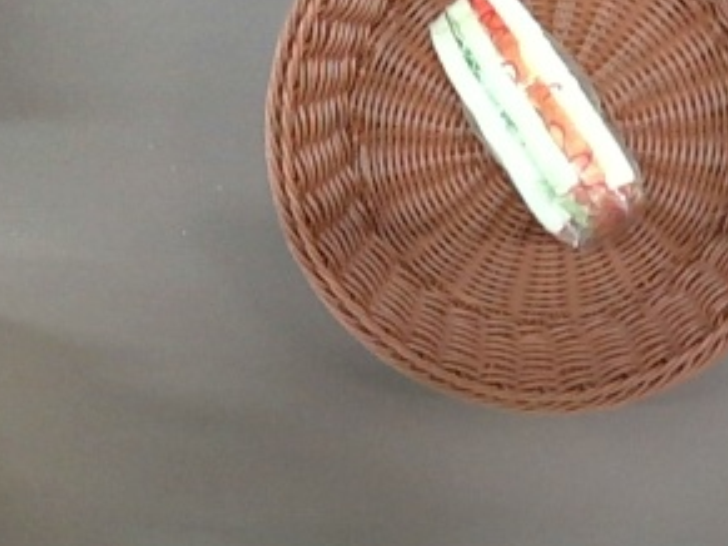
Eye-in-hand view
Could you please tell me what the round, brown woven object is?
A wicker basket

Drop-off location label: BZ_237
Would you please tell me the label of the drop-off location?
The drop-off location label is BZ_237.

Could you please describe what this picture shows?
A sandwich in clear wrapping lies in a round, brown woven basket on a plain grey surface.

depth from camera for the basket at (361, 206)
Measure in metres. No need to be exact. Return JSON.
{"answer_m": 0.56}

